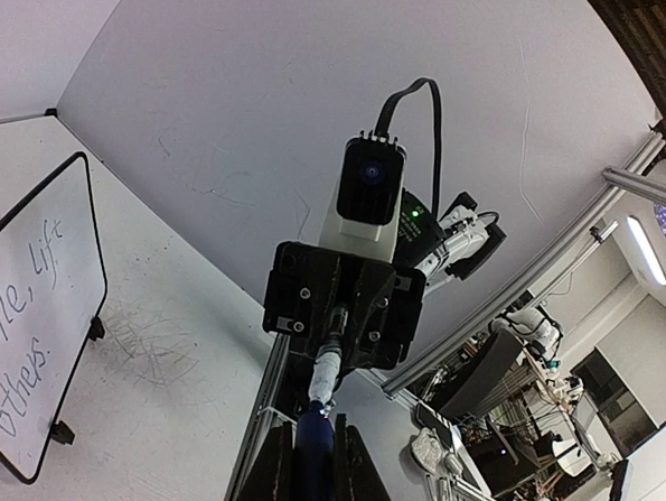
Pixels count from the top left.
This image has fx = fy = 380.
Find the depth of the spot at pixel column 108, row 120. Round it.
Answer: It's roughly 0.70 m from the lens.
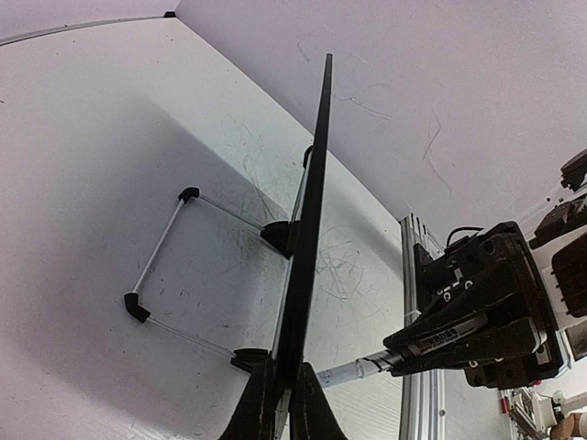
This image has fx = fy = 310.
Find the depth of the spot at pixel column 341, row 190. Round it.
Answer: It's roughly 0.59 m from the lens.
